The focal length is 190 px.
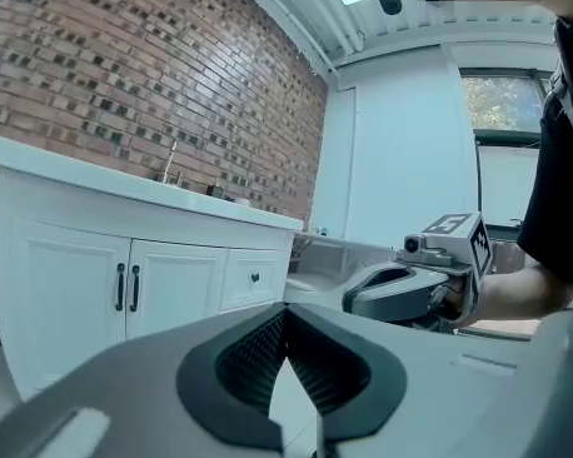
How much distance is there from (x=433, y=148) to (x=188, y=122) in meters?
1.758

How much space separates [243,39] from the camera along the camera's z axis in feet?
3.122

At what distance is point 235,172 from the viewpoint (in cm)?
114.2

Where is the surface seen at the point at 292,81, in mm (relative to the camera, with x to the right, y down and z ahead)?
(50, -1324, 1412)

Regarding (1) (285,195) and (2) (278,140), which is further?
(1) (285,195)

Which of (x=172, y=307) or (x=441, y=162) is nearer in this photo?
(x=172, y=307)

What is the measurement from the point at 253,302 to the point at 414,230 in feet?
4.153

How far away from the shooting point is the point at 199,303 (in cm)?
55.4

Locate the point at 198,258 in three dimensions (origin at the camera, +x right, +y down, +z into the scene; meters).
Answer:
(-0.263, 0.091, 0.536)

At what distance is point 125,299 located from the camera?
382mm

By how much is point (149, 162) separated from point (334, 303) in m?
1.219

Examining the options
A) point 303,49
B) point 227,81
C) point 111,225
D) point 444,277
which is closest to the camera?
point 444,277

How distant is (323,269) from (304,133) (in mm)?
1280

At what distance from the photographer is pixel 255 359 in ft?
0.249

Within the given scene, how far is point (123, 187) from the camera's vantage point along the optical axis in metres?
0.325

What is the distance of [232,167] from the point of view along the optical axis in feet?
3.657

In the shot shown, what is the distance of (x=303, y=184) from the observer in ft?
5.684

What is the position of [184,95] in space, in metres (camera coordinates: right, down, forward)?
(-0.548, -0.700, 0.789)

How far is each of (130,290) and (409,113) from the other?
6.990 ft

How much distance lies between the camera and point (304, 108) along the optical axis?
5.260 ft

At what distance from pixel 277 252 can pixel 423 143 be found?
4.880ft

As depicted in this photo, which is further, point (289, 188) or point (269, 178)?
point (289, 188)

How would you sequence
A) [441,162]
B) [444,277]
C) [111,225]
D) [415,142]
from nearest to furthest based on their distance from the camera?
[444,277], [111,225], [441,162], [415,142]
